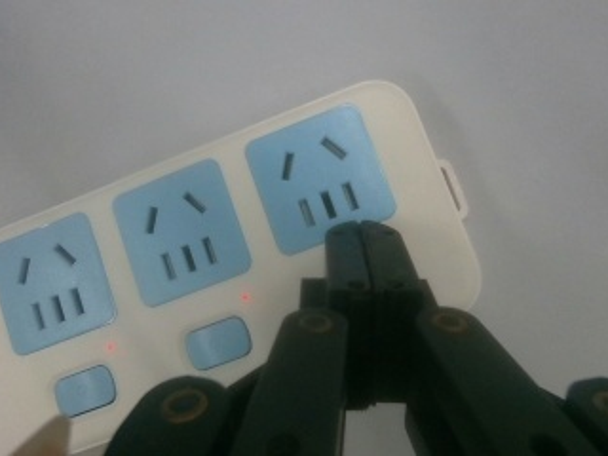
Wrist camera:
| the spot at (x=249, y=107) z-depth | 15.1cm. |
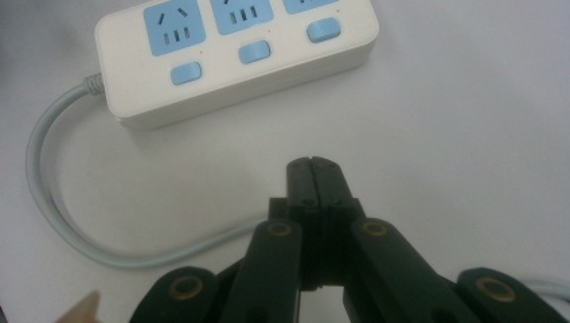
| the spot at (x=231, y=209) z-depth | 18.6cm. |
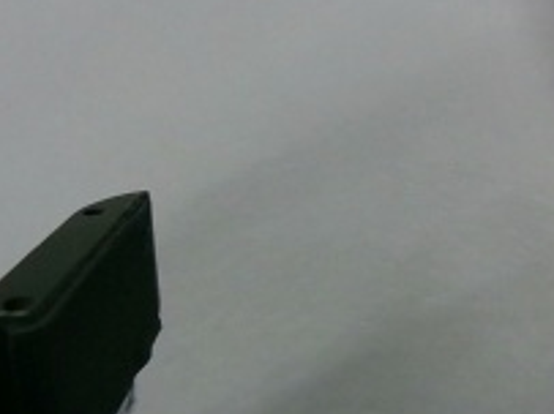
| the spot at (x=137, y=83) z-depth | 19.7cm. |
